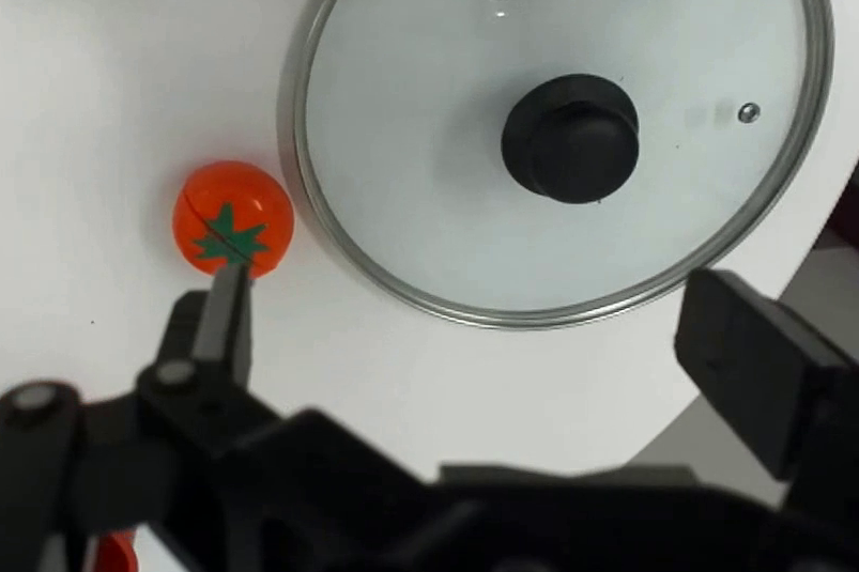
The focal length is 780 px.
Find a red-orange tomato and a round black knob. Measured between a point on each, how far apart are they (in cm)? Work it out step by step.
Red-orange tomato: at (234, 212), depth ~ 36.6 cm
Round black knob: at (572, 121), depth ~ 34.7 cm
Difference in the image plane ~ 15.7 cm
Depth difference = 36.6 - 34.7 = 1.9 cm
Straight-line distance = sqrt(difference in the image plane**2 + depth difference**2) = sqrt(15.7**2 + 1.9**2) = 15.8 cm
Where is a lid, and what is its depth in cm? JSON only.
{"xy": [567, 60], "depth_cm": 38.2}
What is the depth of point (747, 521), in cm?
9.0
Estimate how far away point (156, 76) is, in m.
0.382
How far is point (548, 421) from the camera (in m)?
0.494
